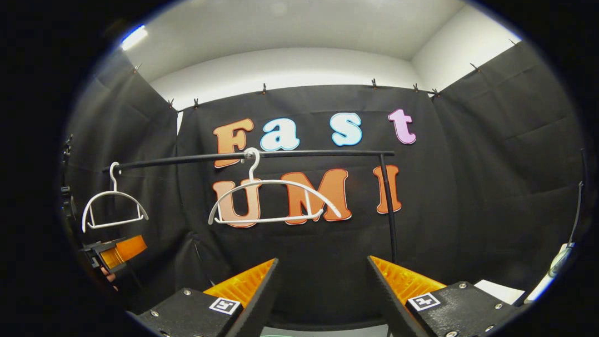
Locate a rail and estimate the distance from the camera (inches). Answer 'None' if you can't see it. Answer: [298, 153], 19.4 inches
